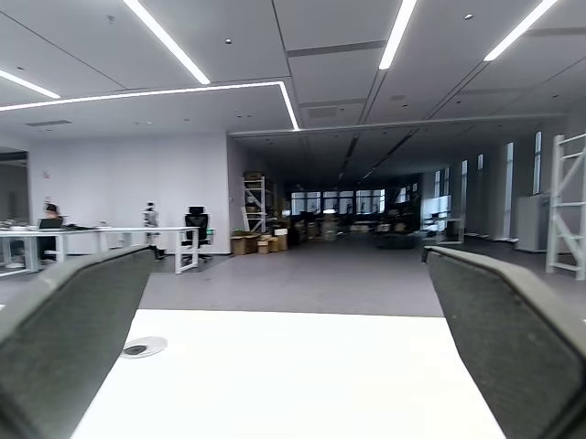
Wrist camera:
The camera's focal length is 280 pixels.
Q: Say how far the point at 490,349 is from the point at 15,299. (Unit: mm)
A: 104
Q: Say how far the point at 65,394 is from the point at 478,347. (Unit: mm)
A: 97
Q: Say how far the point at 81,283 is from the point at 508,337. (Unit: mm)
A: 95
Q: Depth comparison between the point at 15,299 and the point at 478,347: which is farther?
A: point at 478,347
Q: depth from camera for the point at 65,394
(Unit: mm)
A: 57
